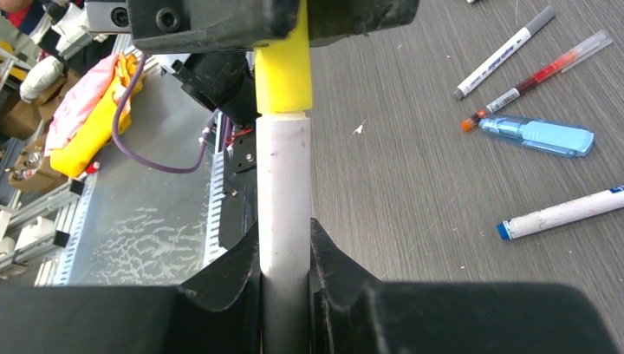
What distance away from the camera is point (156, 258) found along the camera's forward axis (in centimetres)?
53.8

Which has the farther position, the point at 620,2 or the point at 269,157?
the point at 620,2

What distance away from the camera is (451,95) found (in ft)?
1.334

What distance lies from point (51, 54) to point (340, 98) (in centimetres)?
137.4

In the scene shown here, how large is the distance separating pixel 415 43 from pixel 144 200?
48.5 cm

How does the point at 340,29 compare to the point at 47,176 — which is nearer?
the point at 340,29

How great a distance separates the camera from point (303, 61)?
8.3 centimetres

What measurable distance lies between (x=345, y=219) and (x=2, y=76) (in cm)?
445.5

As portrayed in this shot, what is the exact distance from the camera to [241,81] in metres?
0.501

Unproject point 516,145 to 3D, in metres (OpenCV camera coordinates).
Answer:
(0.185, -0.029, 0.347)

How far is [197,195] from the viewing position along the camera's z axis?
0.553 m

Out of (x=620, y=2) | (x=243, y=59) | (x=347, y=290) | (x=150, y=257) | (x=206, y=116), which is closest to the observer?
(x=347, y=290)

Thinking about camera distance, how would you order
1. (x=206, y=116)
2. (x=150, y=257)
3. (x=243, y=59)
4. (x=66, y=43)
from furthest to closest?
(x=66, y=43) → (x=206, y=116) → (x=150, y=257) → (x=243, y=59)

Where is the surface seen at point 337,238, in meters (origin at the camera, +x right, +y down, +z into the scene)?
(0.027, 0.065, 0.403)

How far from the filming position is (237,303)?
0.063 meters

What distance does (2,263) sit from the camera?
762 mm

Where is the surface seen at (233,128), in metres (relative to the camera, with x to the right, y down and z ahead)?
(-0.120, -0.073, 0.565)

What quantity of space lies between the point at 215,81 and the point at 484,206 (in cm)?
32.9

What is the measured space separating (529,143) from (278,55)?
320 mm

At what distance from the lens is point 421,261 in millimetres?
347

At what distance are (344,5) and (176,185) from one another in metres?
0.568

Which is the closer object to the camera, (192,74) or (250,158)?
(192,74)

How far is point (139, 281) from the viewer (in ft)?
1.760
